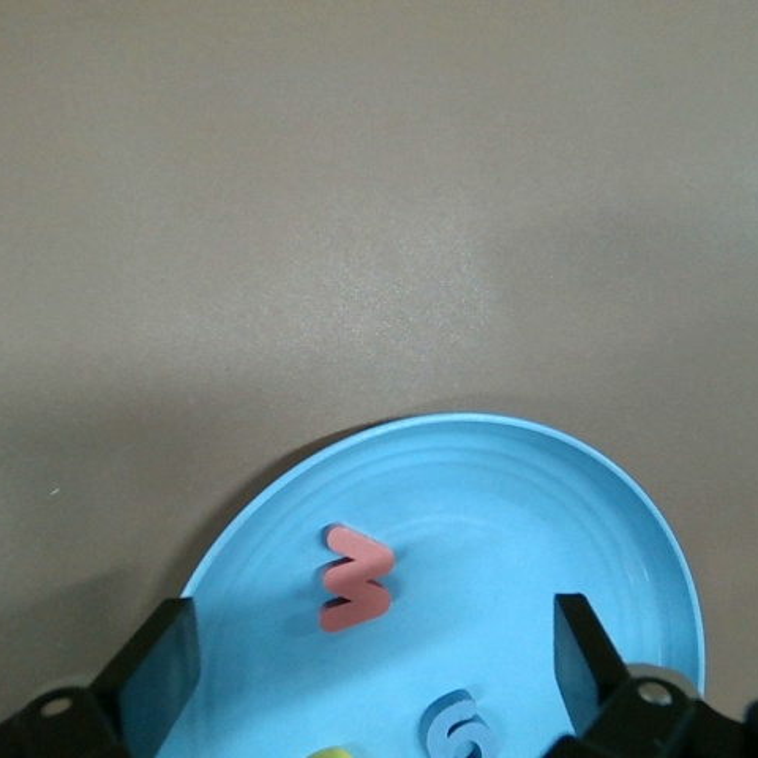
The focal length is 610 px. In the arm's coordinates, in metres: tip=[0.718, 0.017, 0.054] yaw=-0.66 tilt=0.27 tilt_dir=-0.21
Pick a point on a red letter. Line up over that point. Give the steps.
Red letter: pixel (354, 578)
Spot straight below the gripper: (350, 555)
Gap right in the picture ≈ 0.001 m
Gap up in the picture ≈ -0.008 m
Picture right, in the arm's axes = (cos(yaw), sin(yaw)) = (cos(-0.66), sin(-0.66)) = (0.790, -0.613)
Picture up, in the arm's axes = (-sin(yaw), cos(yaw)) = (0.613, 0.790)
Move = gap right * picture right + gap up * picture up = 0.001 * (0.790, -0.613) + (-0.008) * (0.613, 0.790) = (-0.004, -0.007) m
Target = tip + move = (0.718, 0.017) + (-0.004, -0.007) = (0.714, 0.010) m
Length of the move = sqrt((-0.004)^2 + (-0.007)^2) = 0.008 m
Lined up already (within 0.02 m)? 0.008 < 0.02, so yes
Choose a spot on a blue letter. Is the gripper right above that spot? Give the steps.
Blue letter: pixel (457, 728)
Spot straight below the gripper: (350, 555)
Gap right in the picture ≈ 0.038 m
Gap up in the picture ≈ -0.065 m
Picture right, in the arm's axes = (cos(yaw), sin(yaw)) = (cos(-0.66), sin(-0.66)) = (0.790, -0.613)
Picture up, in the arm's axes = (-sin(yaw), cos(yaw)) = (0.613, 0.790)
Move = gap right * picture right + gap up * picture up = 0.038 * (0.790, -0.613) + (-0.065) * (0.613, 0.790) = (-0.010, -0.075) m
Target = tip + move = (0.718, 0.017) + (-0.010, -0.075) = (0.708, -0.058) m
Length of the move = sqrt((-0.010)^2 + (-0.075)^2) = 0.076 m
Lined up (within 0.02 m)? 0.076 >= 0.02, so no
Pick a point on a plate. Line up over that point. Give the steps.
Plate: pixel (540, 521)
Spot straight below the gripper: (350, 555)
Gap right in the picture ≈ 0.074 m
Gap up in the picture ≈ 0.006 m
Picture right, in the arm's axes = (cos(yaw), sin(yaw)) = (cos(-0.66), sin(-0.66)) = (0.790, -0.613)
Picture up, in the arm's axes = (-sin(yaw), cos(yaw)) = (0.613, 0.790)
Move = gap right * picture right + gap up * picture up = 0.074 * (0.790, -0.613) + 0.006 * (0.613, 0.790) = (0.062, -0.041) m
Target = tip + move = (0.718, 0.017) + (0.062, -0.041) = (0.780, -0.024) m
Length of the move = sqrt(0.062^2 + (-0.041)^2) = 0.074 m
Lined up already (within 0.02 m)? 0.074 >= 0.02, so no
